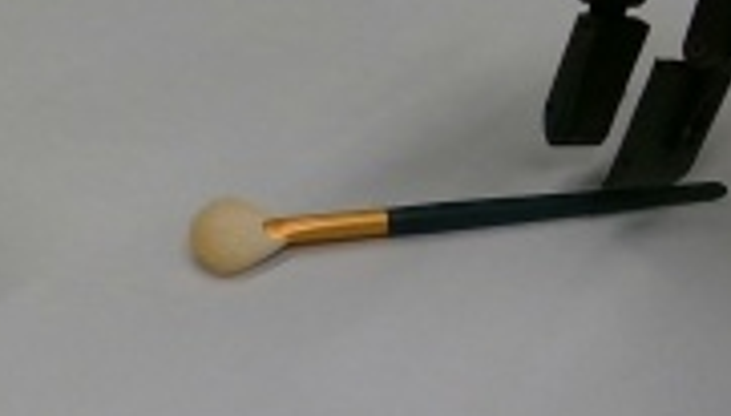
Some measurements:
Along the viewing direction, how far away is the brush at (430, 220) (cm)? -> 26.0 cm.
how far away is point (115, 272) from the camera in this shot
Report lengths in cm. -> 23.8 cm.
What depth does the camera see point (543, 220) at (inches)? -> 10.7 in.
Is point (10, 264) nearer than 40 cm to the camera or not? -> Yes.
